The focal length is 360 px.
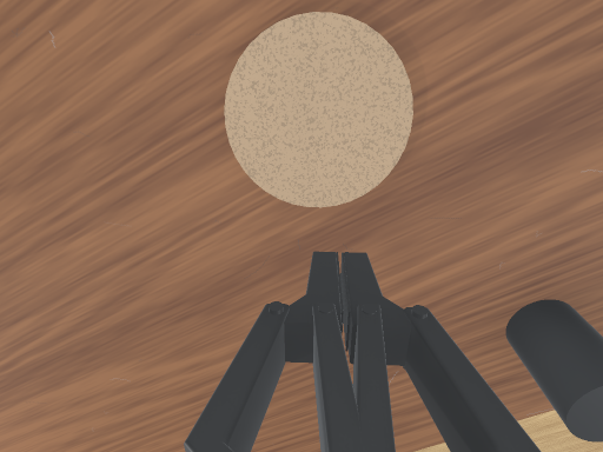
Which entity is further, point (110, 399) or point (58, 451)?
point (58, 451)

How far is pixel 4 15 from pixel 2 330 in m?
0.21

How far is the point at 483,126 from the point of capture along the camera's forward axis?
185mm

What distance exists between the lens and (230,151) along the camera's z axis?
19.5cm

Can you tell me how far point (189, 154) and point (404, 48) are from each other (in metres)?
0.12

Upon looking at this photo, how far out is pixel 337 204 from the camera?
202 mm

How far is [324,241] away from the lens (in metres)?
0.22

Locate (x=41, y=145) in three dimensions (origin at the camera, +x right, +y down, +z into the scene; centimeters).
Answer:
(-14.4, -4.5, 19.7)

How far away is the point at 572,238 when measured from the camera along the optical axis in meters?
0.21

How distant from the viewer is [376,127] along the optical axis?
183mm

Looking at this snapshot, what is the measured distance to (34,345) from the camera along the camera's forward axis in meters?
0.26

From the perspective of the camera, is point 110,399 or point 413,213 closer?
point 413,213

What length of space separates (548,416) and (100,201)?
190.8cm

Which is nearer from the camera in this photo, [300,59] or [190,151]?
[300,59]

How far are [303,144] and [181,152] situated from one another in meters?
0.07

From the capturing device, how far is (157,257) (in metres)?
0.23

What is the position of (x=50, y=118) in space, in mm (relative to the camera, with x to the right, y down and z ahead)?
(-135, -58, 190)

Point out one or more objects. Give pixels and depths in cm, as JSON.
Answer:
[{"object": "coaster", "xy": [318, 110], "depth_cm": 18.0}, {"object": "cylinder", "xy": [563, 363], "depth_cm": 19.2}]
